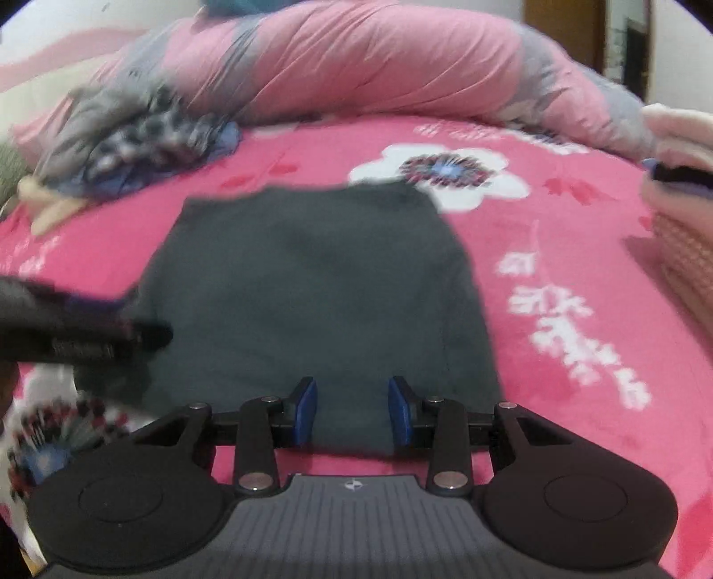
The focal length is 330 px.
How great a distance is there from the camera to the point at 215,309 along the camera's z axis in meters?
0.199

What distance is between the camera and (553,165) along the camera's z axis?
464 millimetres

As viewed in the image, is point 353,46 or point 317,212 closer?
point 317,212

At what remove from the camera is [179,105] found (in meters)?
0.524

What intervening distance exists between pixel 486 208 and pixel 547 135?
512 mm

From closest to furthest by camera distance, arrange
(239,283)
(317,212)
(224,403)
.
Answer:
(224,403) < (239,283) < (317,212)

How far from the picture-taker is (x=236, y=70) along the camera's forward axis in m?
0.502

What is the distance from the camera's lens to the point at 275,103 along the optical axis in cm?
58.2

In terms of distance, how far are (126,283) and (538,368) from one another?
330 mm

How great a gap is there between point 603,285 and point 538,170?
0.292m

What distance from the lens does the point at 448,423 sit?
8.2 cm

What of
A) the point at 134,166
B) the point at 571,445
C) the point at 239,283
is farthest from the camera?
the point at 134,166

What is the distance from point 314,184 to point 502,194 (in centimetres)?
23.3

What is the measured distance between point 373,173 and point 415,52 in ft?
1.059

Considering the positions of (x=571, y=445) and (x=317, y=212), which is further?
(x=317, y=212)

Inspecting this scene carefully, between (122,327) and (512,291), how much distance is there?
0.817 feet

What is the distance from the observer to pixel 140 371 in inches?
6.73

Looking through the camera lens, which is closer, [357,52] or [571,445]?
[571,445]

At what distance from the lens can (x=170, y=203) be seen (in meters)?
0.388

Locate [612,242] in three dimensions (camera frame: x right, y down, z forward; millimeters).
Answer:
(297, -74, 295)

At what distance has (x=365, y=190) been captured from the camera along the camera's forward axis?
0.916 feet

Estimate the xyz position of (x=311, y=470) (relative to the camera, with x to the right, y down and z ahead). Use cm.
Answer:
(-1.9, 7.1, 13.3)

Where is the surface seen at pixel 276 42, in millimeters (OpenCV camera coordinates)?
(-147, -505, 477)
